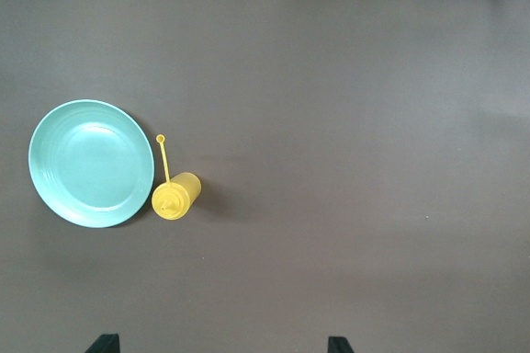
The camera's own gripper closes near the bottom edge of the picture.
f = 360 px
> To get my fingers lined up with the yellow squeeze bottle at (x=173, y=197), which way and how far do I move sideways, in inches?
About 3.1 inches to the left.
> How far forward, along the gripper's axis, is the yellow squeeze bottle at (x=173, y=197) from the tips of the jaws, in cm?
Something like 27.5 centimetres.
